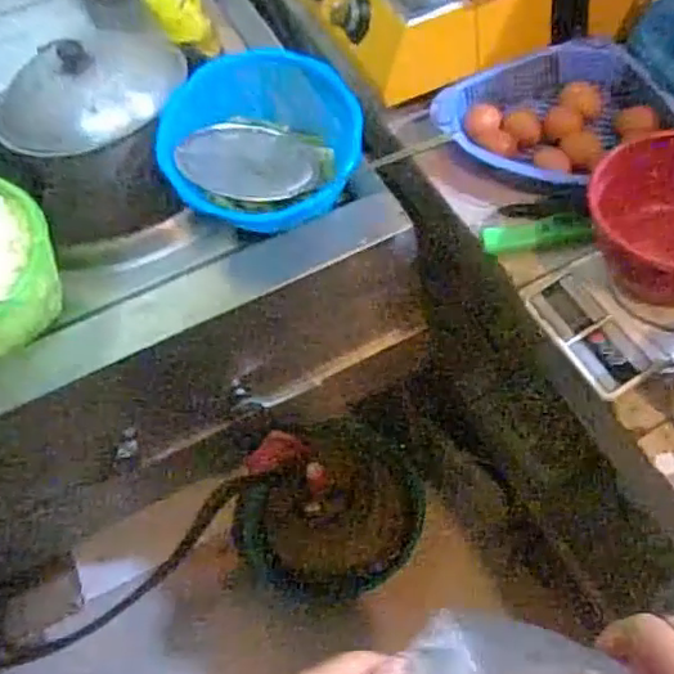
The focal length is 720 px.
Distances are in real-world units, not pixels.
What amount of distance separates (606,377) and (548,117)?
1.177ft

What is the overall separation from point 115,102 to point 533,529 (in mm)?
868

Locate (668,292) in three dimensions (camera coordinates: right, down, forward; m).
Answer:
(0.339, -0.045, 0.692)

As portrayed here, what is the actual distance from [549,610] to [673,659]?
34.36 inches

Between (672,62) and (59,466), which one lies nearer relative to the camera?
(672,62)

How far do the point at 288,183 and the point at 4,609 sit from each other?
0.891 metres

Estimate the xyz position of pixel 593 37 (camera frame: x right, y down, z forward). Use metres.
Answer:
(0.322, -0.370, 0.877)

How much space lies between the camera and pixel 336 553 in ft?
4.383

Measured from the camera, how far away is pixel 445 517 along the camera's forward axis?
4.213 ft

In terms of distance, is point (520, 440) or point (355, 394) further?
point (355, 394)

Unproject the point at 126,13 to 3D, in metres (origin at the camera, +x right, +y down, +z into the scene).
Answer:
(-0.300, -0.481, 1.198)

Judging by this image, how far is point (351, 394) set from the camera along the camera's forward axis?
130.3 cm

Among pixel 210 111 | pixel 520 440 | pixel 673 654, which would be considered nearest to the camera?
pixel 673 654

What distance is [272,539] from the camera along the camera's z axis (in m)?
1.347

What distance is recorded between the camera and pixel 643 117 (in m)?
0.810

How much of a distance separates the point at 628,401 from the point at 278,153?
1.734 ft

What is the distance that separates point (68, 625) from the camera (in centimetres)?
143.2

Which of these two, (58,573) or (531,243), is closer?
(531,243)

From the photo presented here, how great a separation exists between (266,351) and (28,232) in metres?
0.325

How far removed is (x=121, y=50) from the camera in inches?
49.83

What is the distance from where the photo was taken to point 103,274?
95.2cm

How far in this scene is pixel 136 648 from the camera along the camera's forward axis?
146.3cm

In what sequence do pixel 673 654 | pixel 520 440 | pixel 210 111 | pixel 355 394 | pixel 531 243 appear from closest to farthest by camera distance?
pixel 673 654 < pixel 531 243 < pixel 210 111 < pixel 520 440 < pixel 355 394
